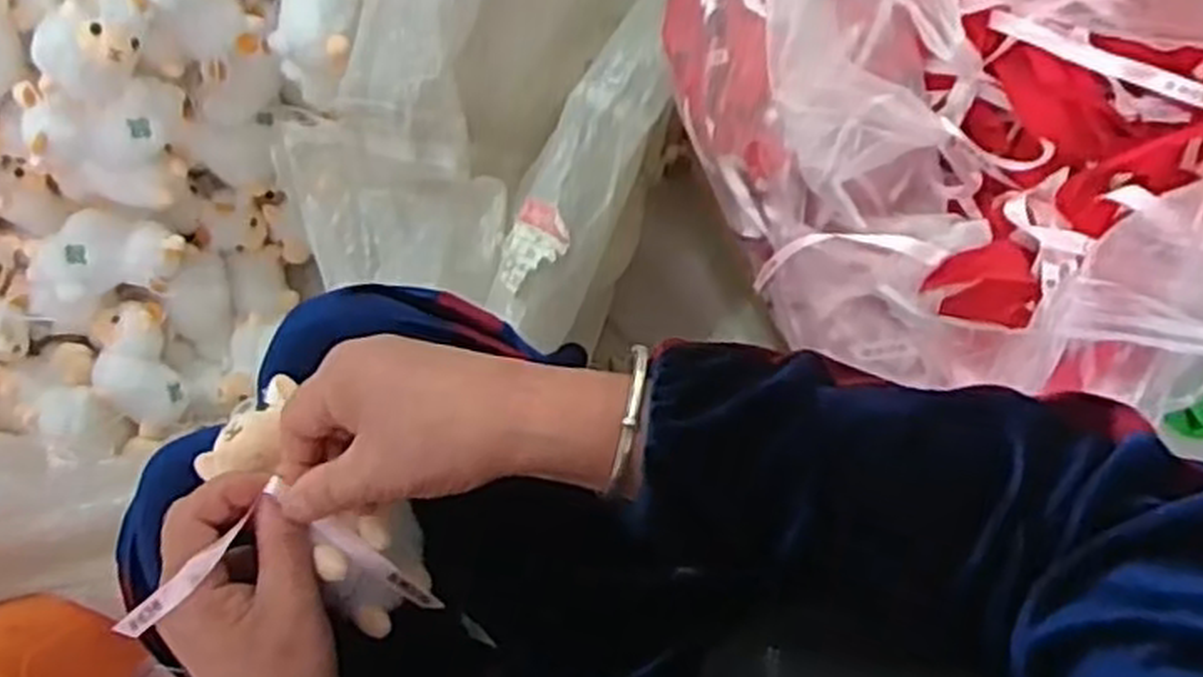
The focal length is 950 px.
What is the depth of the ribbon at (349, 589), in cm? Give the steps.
Opposite edges: (131, 610), (442, 608)
Physical size: about 14.3 cm
Size in pixels = sqrt((442 - 131)^2 + (610 - 608)^2) = 311 px
Distance = focal length * physical size / size in pixels = 950 * 14.3 / 311 = 43.7 cm
